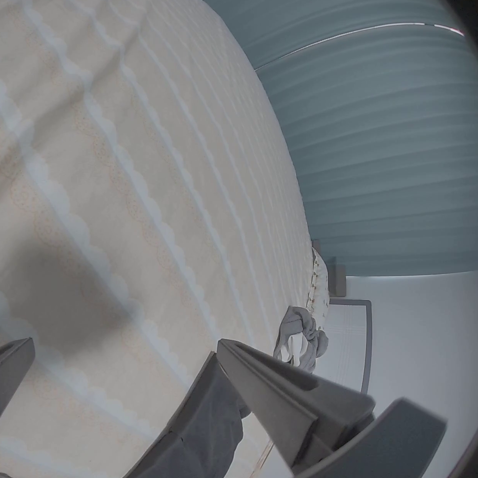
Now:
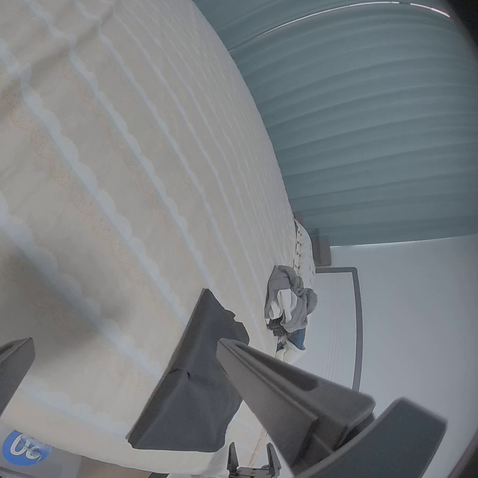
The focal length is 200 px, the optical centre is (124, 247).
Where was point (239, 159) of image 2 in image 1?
[264, 199]
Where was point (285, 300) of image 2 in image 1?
[296, 345]
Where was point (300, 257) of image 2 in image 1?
[315, 289]
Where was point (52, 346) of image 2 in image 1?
[56, 427]
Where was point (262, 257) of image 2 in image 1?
[277, 302]
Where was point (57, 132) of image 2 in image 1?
[65, 211]
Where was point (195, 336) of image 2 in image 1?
[198, 402]
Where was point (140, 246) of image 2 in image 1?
[151, 327]
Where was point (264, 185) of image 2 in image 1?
[286, 220]
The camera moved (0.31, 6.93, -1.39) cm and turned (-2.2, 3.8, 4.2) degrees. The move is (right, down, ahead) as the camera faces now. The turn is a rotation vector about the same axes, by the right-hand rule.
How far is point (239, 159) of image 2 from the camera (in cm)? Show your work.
Same point in image 1: (264, 199)
Lens distortion: too large to triangulate
Depth ≈ 42.8 cm
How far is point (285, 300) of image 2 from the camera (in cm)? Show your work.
Same point in image 1: (296, 345)
Lens distortion: too large to triangulate
Depth ≈ 46.2 cm
